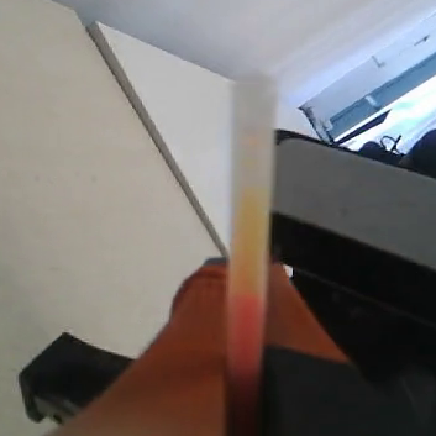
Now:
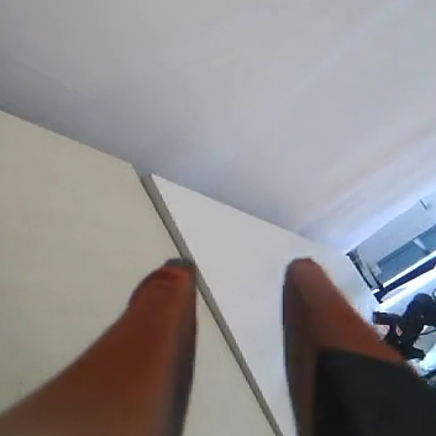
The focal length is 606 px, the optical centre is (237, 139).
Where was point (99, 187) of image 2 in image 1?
[39, 33]
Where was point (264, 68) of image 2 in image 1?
out of view
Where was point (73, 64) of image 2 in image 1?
out of view
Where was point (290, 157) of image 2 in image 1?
[245, 8]
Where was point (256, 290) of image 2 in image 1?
[208, 141]
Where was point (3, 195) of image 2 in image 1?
out of view
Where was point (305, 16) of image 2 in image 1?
out of view
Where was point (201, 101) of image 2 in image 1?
out of view
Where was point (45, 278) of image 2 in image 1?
out of view
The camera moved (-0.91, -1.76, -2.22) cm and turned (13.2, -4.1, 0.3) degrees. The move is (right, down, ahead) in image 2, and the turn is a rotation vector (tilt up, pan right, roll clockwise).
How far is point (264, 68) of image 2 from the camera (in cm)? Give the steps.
Match in image 1: out of view, so can't triangulate
Depth ≈ 111.9 cm
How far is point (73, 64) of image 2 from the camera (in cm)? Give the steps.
Match in image 1: out of view, so can't triangulate
Depth ≈ 89.3 cm
